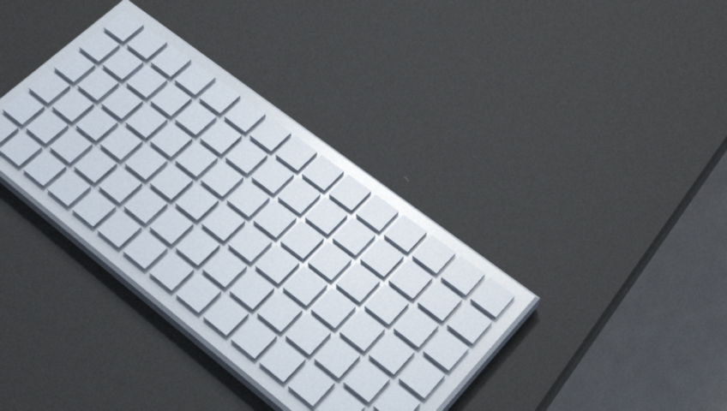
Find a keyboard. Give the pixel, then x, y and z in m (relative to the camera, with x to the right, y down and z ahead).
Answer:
(249, 228), at (-0.059, 0.012, 0.647)

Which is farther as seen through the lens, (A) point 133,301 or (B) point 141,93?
(B) point 141,93

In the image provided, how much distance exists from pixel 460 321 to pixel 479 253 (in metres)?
0.053

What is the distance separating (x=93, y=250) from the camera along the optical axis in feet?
2.110

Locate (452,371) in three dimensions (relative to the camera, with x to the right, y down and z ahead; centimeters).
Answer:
(4.3, 8.1, 61.1)

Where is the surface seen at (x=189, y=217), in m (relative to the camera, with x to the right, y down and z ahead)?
(-0.091, 0.007, 0.653)

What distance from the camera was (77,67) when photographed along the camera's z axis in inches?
27.50

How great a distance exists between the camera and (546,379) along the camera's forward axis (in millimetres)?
624

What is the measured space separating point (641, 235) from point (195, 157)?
24.3cm

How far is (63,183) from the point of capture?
659mm

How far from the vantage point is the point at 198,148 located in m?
0.672

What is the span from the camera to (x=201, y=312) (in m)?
0.625

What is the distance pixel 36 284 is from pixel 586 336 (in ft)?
0.936

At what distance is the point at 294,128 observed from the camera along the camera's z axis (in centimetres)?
68.3

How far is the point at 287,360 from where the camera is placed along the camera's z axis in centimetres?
60.9

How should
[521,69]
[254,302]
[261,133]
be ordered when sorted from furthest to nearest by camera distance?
[521,69] → [261,133] → [254,302]

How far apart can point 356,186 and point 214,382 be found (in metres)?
0.127

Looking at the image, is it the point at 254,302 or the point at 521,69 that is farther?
the point at 521,69
